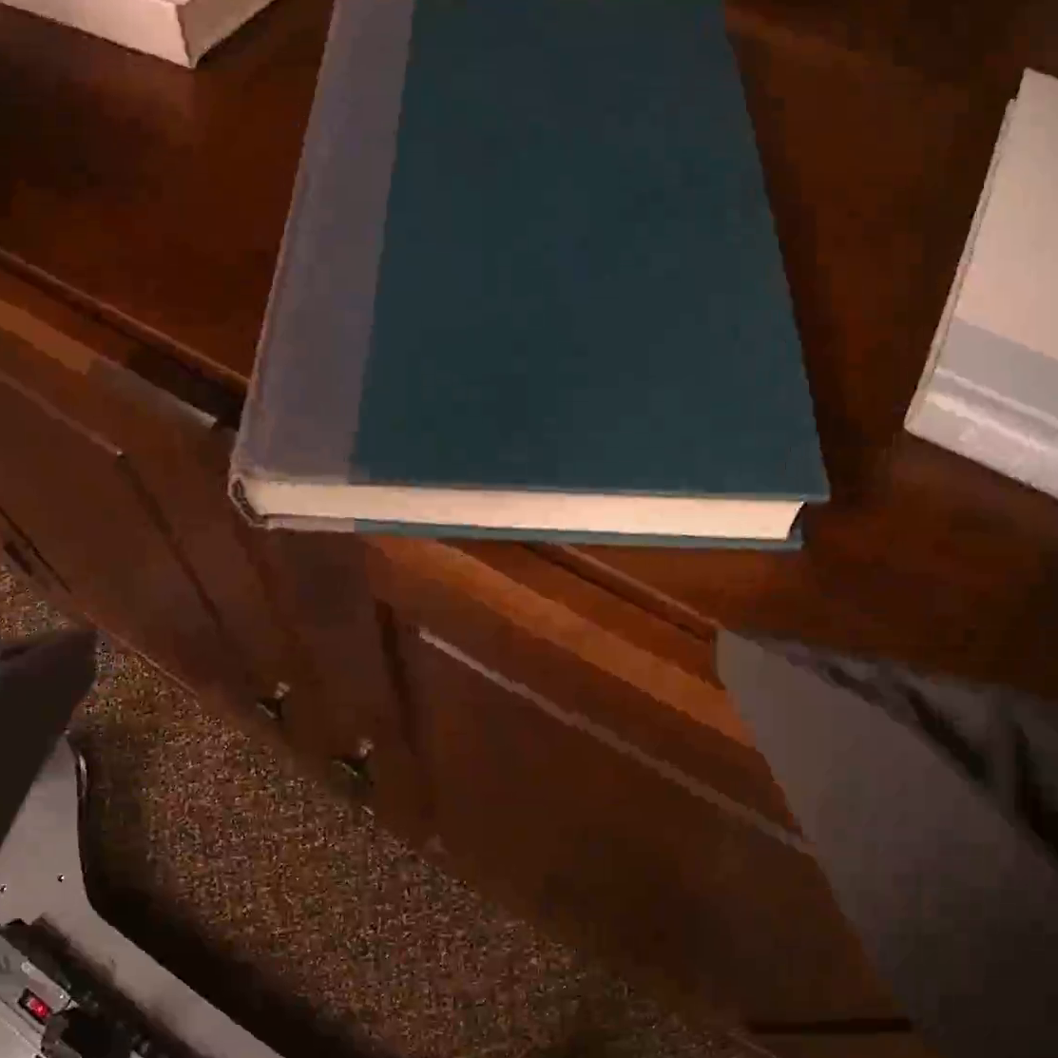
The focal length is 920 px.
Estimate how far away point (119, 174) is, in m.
0.38
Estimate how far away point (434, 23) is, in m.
0.37
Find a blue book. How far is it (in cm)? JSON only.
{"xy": [527, 332], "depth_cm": 27.3}
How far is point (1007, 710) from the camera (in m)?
0.08
